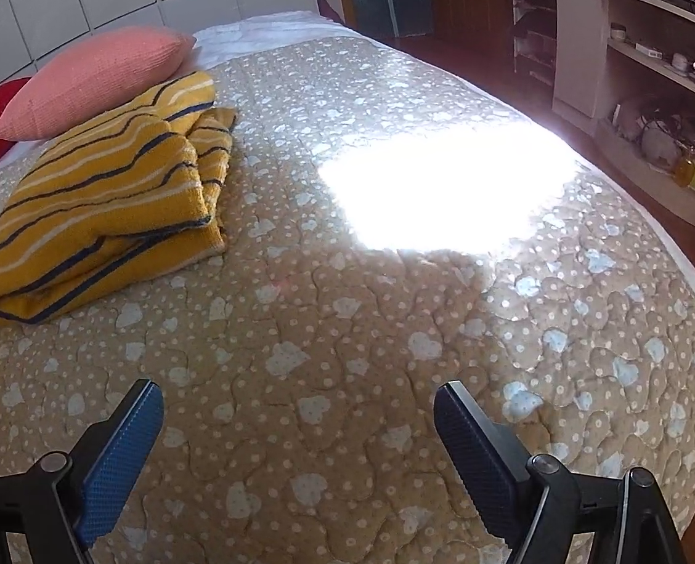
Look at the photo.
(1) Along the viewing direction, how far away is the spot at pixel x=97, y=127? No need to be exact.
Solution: 10 in
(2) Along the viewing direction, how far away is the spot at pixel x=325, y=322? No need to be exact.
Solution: 7 in
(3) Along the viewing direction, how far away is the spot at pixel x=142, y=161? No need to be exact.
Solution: 8 in
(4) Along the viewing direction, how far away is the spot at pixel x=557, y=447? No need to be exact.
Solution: 5 in
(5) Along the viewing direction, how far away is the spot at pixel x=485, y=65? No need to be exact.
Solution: 81 in
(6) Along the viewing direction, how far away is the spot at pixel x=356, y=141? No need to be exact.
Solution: 11 in
